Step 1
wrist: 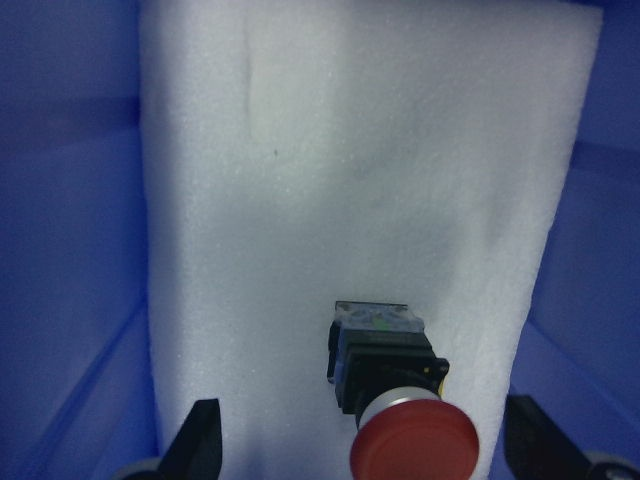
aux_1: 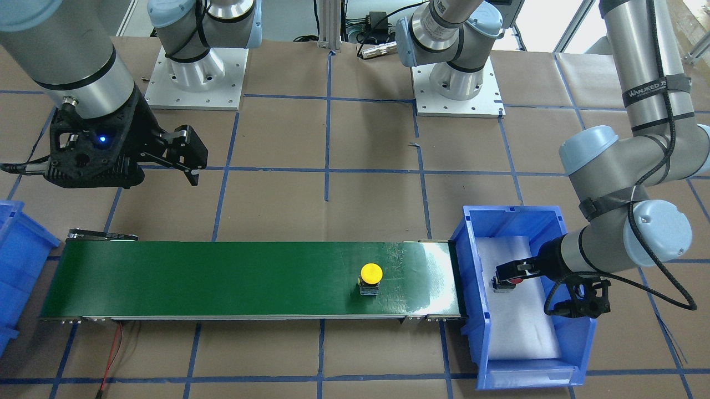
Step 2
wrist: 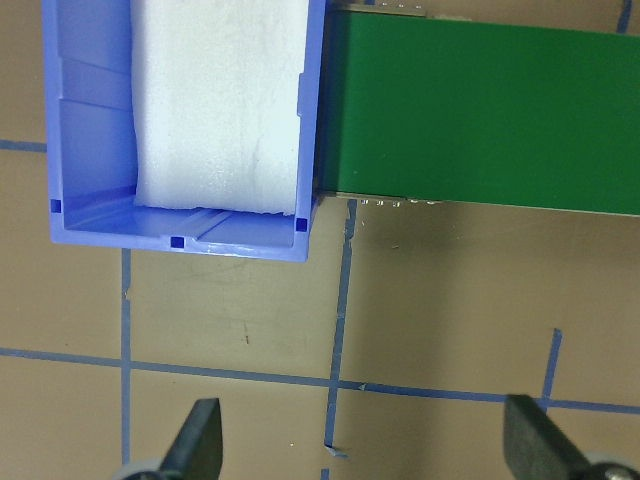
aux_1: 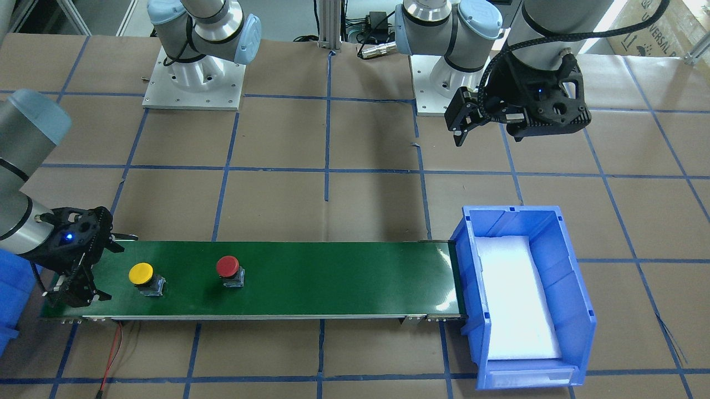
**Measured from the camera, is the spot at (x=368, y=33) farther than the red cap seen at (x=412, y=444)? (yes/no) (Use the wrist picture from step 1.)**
Yes.

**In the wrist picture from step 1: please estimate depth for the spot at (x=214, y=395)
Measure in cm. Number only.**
20.8

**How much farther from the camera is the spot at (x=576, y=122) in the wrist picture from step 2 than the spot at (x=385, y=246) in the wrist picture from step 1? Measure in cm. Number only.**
20.0

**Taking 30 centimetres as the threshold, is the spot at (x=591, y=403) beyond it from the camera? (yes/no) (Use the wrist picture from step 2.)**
Yes.

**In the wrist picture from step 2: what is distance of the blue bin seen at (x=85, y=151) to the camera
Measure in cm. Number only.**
37.9

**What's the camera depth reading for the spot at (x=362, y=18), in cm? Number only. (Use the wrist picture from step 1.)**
16.9

